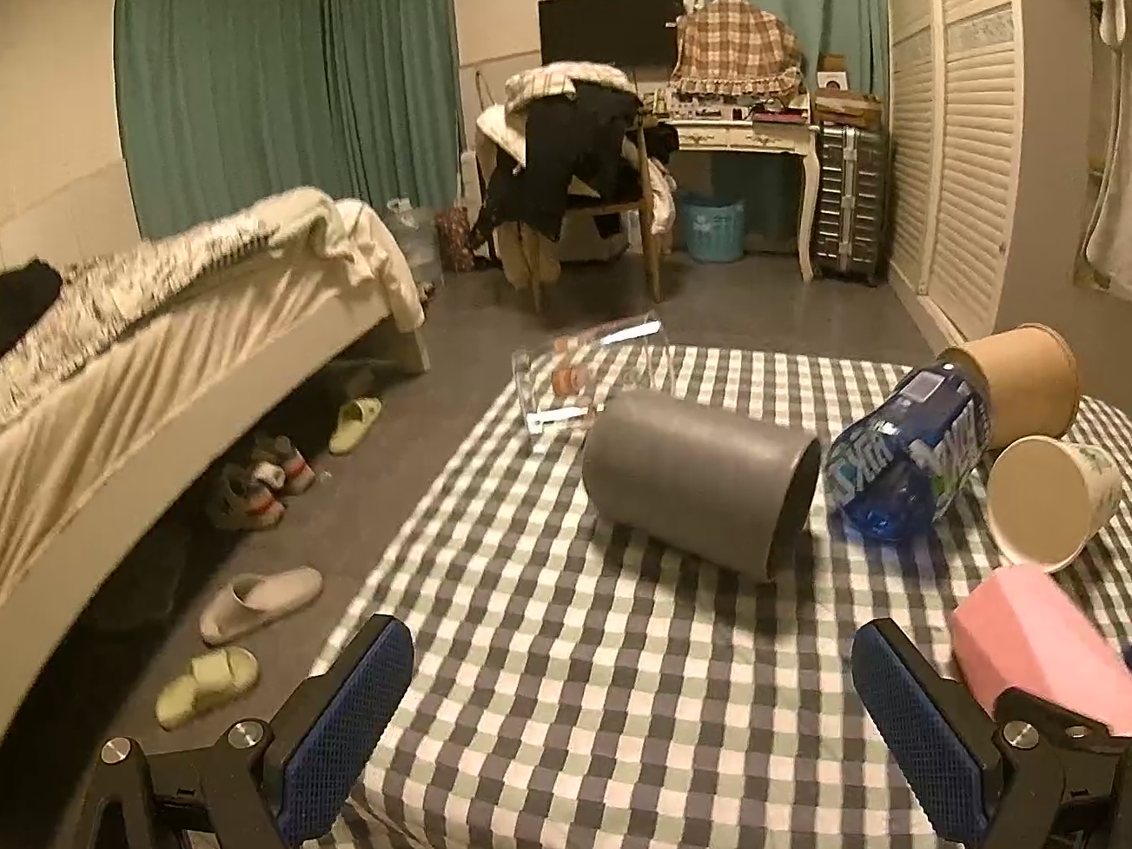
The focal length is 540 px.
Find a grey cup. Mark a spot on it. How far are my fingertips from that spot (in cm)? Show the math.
Where the fingertips would meet: pixel (629, 608), depth ≈ 13.1 cm
Grey cup: pixel (695, 483), depth ≈ 22.3 cm
Ahead = object depth - fingertip depth = 22.3 - 13.1 = 9.2 cm
Right of the fingertips ≈ 2.7 cm
Down from the fingertips ≈ -2.9 cm
Straight-line distance = √(ahead² + right² + down²) = √(9.2² + 2.7² + (-2.9)²) = 10.0 cm
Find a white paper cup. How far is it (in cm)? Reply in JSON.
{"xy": [1055, 496], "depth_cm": 20.8}
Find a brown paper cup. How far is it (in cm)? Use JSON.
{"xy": [1021, 388], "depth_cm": 27.2}
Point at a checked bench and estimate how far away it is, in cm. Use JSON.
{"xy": [617, 709], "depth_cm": 19.3}
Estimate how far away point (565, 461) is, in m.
0.33
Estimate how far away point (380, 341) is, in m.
1.54
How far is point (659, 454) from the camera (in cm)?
23.3
